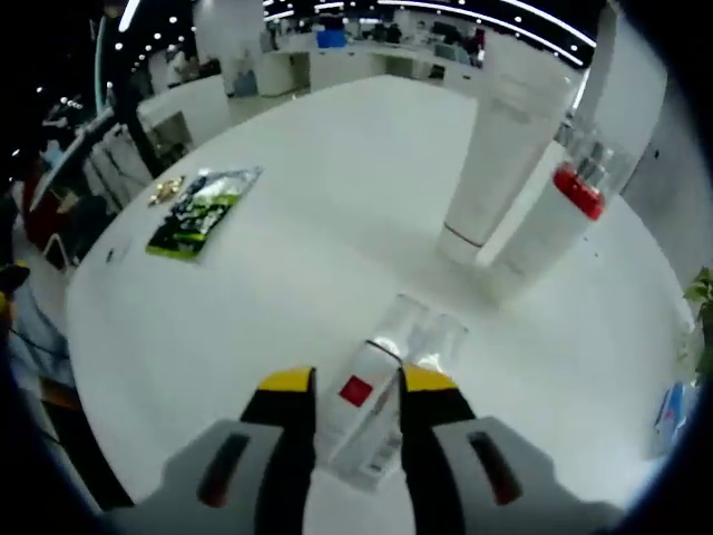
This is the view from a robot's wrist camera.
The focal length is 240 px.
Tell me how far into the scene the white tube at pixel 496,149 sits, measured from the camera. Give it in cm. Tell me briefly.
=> Roughly 11.1 cm from the viewpoint.
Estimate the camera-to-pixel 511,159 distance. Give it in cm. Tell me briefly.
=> About 10.8 cm.
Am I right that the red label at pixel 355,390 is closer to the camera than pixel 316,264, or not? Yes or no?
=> Yes
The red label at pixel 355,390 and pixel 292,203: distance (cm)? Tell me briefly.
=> Straight line: 19.5 cm.
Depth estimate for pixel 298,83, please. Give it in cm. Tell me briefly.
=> Looks like 267.8 cm.
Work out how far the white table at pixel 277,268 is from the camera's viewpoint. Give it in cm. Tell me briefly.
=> Depth: 19.3 cm.
